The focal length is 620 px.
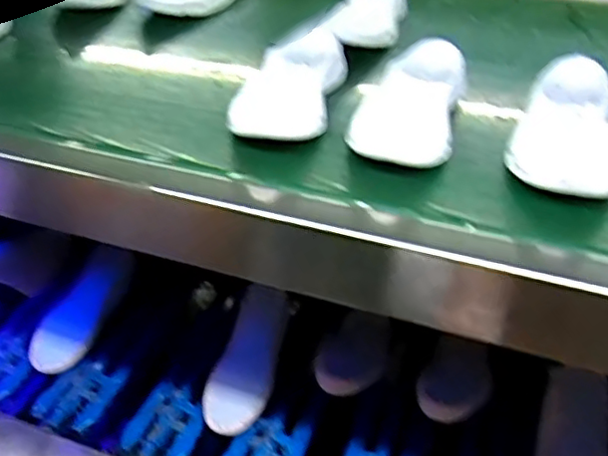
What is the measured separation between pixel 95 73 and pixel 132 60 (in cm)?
4.8

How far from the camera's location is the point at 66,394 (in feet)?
2.783

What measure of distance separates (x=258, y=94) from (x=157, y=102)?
0.131 meters

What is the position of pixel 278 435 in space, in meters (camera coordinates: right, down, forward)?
(-0.033, 0.269, 0.805)

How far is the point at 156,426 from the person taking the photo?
0.808 meters

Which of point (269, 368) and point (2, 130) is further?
point (269, 368)

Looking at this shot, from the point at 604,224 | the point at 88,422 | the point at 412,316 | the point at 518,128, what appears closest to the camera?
the point at 604,224

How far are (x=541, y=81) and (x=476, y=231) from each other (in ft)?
0.835

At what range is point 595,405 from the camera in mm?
758

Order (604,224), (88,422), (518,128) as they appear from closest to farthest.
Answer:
1. (604,224)
2. (518,128)
3. (88,422)

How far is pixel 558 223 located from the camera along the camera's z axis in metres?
0.527

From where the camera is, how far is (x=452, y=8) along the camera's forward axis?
896 mm

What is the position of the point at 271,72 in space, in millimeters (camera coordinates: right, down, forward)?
(-34, -164, 658)

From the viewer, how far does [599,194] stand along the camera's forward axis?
0.507 m

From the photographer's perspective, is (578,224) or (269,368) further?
(269,368)

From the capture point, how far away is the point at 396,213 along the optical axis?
530 mm

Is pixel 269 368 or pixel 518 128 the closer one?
pixel 518 128

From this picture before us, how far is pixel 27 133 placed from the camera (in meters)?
0.632

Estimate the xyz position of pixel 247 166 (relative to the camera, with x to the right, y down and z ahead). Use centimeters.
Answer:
(-5.4, -5.9, 59.8)

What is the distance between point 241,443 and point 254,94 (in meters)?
0.445

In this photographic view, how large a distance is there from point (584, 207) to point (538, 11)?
0.414 m

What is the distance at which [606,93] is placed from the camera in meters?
0.609

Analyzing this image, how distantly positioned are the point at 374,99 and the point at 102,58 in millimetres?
377
